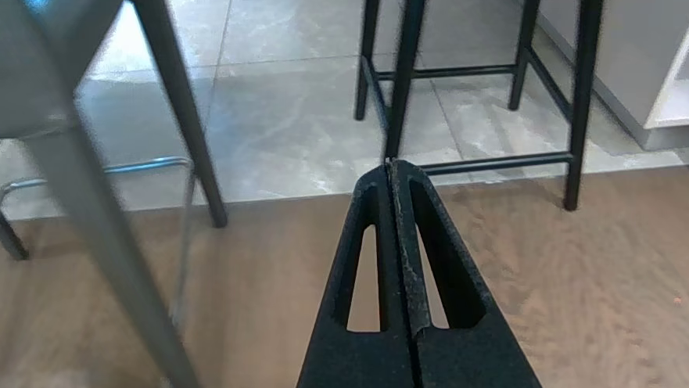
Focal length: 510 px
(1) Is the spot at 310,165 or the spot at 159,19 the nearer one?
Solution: The spot at 159,19.
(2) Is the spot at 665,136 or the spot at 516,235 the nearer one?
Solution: The spot at 516,235.
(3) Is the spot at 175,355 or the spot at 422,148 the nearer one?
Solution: The spot at 175,355.
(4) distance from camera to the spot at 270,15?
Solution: 1.787 m.
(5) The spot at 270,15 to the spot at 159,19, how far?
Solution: 1.140 m.
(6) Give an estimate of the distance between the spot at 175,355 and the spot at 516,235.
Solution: 0.689 m.
